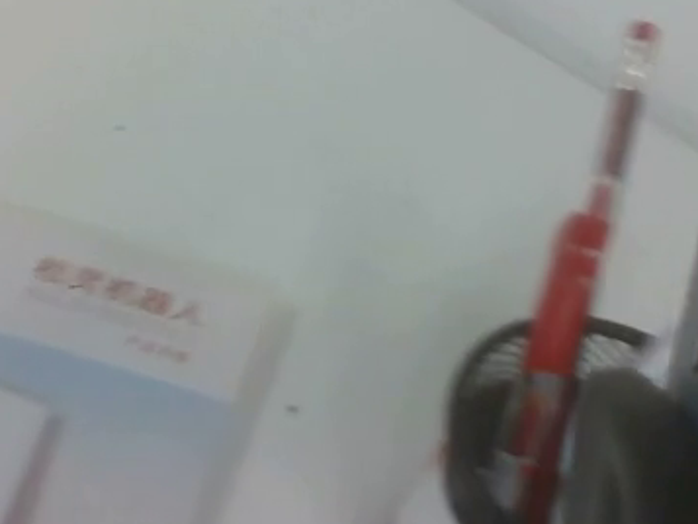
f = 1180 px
Query: Calculate the distance from the spot at pixel x=384, y=450 to the spot at pixel x=587, y=460. Report lengths in m. Just the number.
Result: 0.326
Query: Estimate the real-world distance between the spot at pixel x=100, y=483 and the spot at pixel x=548, y=190. Report lengths in m. Just the number.
Result: 0.274
Query: The spot at pixel x=593, y=476 is it farther from camera than the spot at pixel x=548, y=190?
Result: No
Query: I want to know how far the spot at pixel x=515, y=12 is from the camera. Report lengths in m. Just the number.
Result: 0.633
